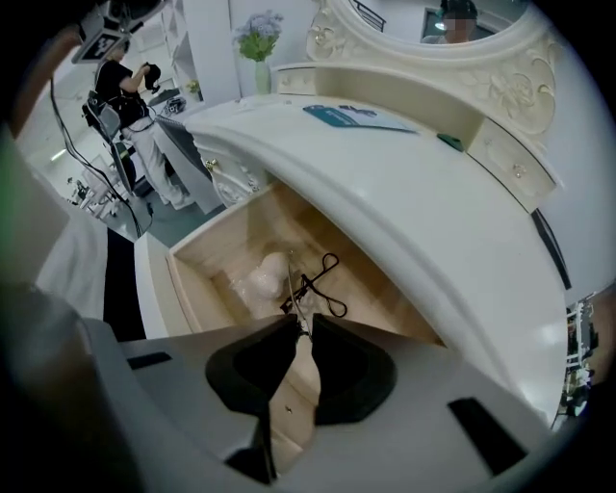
lens-to-black-handled eyelash curler near <310, 282> distance (mm) = 180
the black-handled eyelash curler near <310, 282> → the spot at pixel <320, 263> length (mm) = 29
estimated depth of the spot at pixel <327, 179> (mm) = 80
